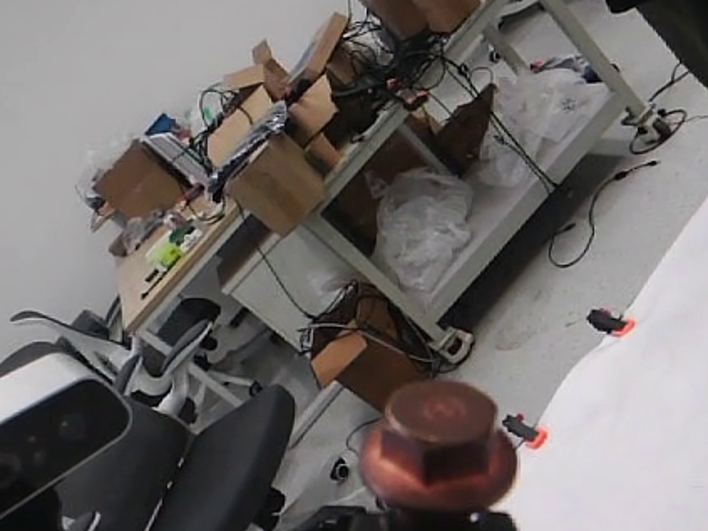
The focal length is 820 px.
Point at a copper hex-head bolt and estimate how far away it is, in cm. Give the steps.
Pixel: (439, 454)
Endpoints: (435, 511), (444, 381)
Size in the image = sqrt((444 - 435)**2 + (511 - 381)**2) = 130 px
Actual size ~ 1.6 cm
Depth = focal length * actual size / size in the image = 820 * 1.6 / 130 = 10.1 cm
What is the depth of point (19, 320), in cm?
359.8
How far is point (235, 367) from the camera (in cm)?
381.8
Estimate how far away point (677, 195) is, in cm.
243.2
